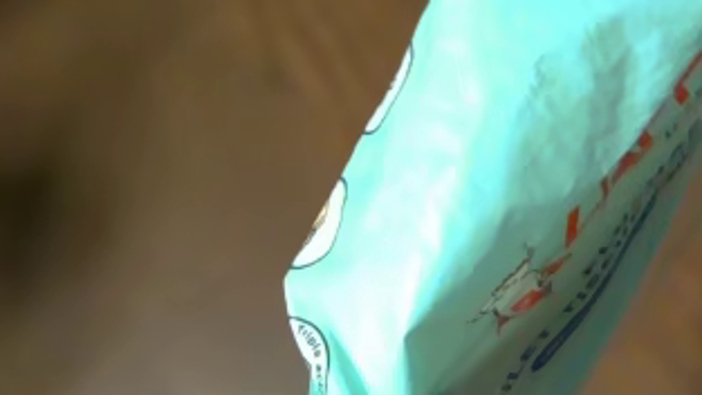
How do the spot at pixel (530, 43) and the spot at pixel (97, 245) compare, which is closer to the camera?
The spot at pixel (530, 43) is closer to the camera.
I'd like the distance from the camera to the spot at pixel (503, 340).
10.4 cm, roughly.
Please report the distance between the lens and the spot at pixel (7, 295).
It's roughly 34.6 cm from the lens.
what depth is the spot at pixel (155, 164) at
Approximately 34.7 cm.
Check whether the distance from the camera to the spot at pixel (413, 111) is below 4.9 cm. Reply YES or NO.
NO
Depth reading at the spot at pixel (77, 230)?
34.7 cm.
